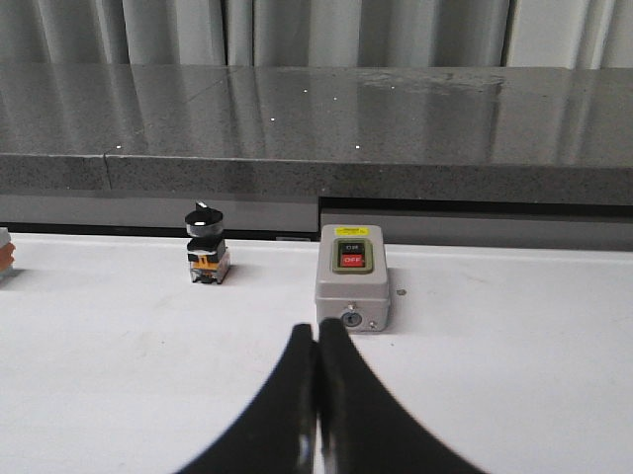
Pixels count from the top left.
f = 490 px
Which is nearer to the camera, would you say: the grey box located at x=354, y=277 or point x=195, y=455?
[A] the grey box located at x=354, y=277
[B] point x=195, y=455
B
Which is nearer to the camera, would you say: point x=358, y=148 or point x=517, y=399?
[A] point x=358, y=148
[B] point x=517, y=399
B
Tell me how far into the scene point x=179, y=153 sits, measured from the camera.
[A] 0.515 metres
[B] 0.089 metres
[C] 0.287 metres
[D] 0.160 metres
A
camera to point x=161, y=223 distance pls
[A] 1.190 metres
[B] 0.252 metres
[C] 0.547 metres
[D] 0.116 metres
C
Please compute the straight-line distance between point x=179, y=153 and the grey box located at x=354, y=277.
[A] 0.530 metres
[B] 0.248 metres
B
What depth would a depth sensor at the camera report for point x=467, y=153?
[A] 0.513 metres
[B] 0.257 metres
A
More than 1.1 metres between the camera and point x=266, y=171?
[A] Yes
[B] No
B
If I drew a straight line from point x=517, y=399 to point x=161, y=223, how long would it be?
[A] 0.394 metres
[B] 0.203 metres
A
